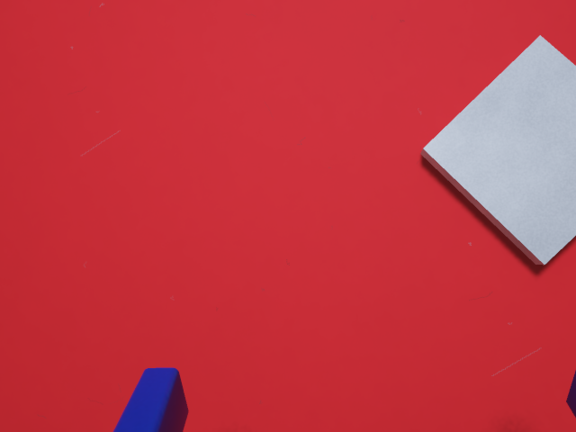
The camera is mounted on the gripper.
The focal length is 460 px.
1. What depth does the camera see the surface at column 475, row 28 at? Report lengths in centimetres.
From the lens, the surface at column 475, row 28 is about 16.3 cm away.
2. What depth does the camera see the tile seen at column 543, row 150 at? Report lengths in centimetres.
From the lens, the tile seen at column 543, row 150 is about 14.7 cm away.
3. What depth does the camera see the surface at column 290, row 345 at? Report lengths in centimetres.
From the lens, the surface at column 290, row 345 is about 16.5 cm away.
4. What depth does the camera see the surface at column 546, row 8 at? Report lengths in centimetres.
From the lens, the surface at column 546, row 8 is about 15.9 cm away.
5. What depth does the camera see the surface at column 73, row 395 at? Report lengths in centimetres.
From the lens, the surface at column 73, row 395 is about 17.8 cm away.
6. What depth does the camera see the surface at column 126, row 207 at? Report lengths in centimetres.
From the lens, the surface at column 126, row 207 is about 18.1 cm away.
